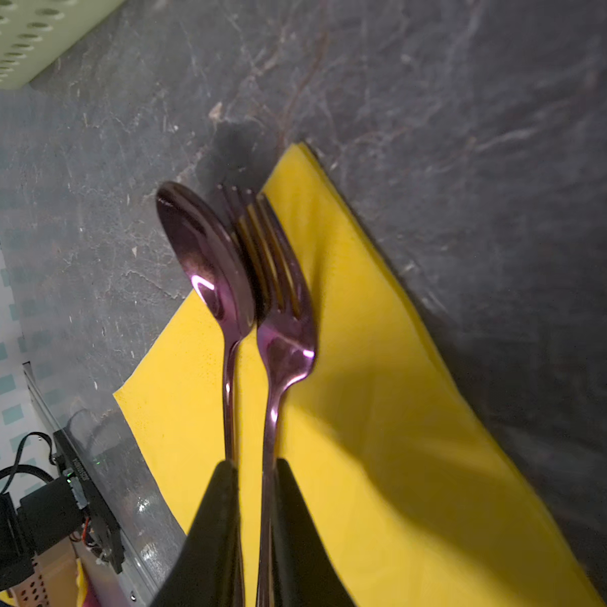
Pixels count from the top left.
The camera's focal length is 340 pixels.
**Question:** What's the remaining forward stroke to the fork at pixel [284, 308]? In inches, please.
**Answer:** about 1.0 inches

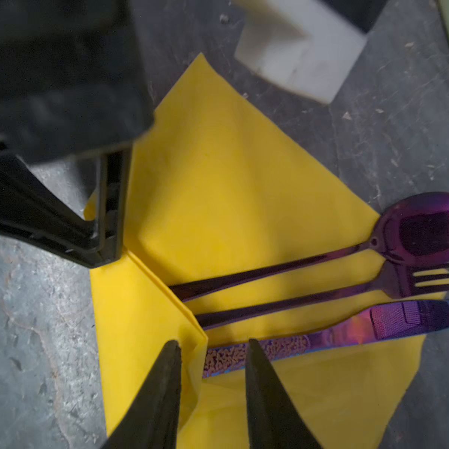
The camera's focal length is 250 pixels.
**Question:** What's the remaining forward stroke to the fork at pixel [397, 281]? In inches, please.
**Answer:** about 2.2 inches

